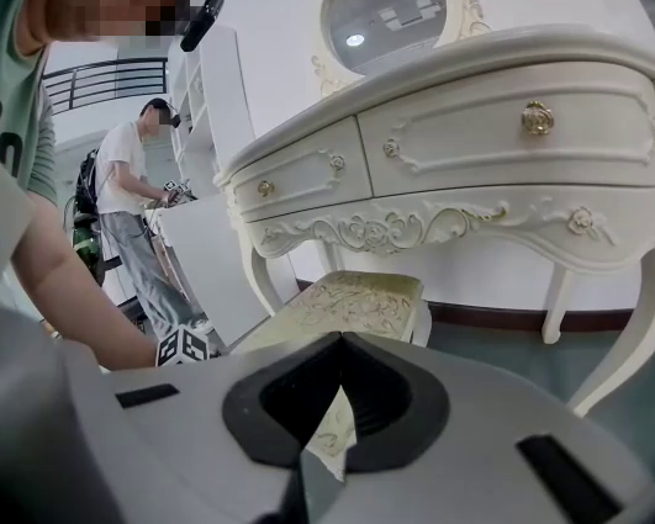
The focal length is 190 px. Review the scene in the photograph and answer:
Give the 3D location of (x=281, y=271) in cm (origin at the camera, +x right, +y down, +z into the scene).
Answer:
(-30.2, 6.7, 122.6)

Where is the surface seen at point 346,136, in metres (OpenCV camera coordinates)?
(0.025, -0.176, 0.226)

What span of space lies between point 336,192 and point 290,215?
0.385 ft

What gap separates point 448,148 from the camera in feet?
0.524

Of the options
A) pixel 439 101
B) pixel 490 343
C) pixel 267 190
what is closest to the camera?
pixel 439 101

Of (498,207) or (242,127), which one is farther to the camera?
(242,127)

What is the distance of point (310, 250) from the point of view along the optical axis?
42.53 inches

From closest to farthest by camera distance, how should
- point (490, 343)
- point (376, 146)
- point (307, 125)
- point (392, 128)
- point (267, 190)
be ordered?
point (392, 128), point (376, 146), point (307, 125), point (267, 190), point (490, 343)

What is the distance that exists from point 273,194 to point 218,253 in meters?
0.716

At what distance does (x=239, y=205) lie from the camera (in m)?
0.431

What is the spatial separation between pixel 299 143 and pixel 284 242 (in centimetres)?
20.5

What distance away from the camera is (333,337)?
0.330ft

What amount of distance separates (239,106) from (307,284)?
1.198m

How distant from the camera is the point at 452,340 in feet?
2.128

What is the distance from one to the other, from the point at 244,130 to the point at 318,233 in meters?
1.022

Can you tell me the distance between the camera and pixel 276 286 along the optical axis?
1213mm

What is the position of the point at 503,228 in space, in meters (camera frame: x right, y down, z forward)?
(0.191, -0.032, 0.152)

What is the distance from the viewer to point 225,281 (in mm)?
934

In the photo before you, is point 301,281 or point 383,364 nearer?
point 383,364

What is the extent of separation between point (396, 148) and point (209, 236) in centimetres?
94.1

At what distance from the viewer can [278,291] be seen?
1.222 m

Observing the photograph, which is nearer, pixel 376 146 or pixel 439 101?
pixel 439 101

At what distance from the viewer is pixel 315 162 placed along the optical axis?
273 millimetres
